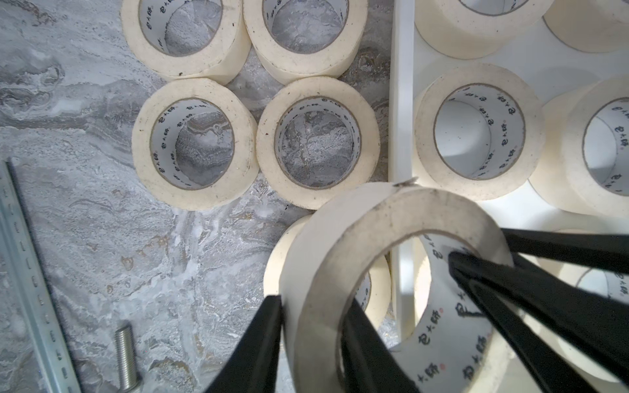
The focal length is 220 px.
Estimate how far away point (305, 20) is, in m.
0.238
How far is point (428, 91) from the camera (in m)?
0.195
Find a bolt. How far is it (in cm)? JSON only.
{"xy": [127, 371], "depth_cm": 22.6}
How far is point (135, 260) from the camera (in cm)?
24.0
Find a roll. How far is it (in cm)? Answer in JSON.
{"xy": [188, 97], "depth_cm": 20.5}
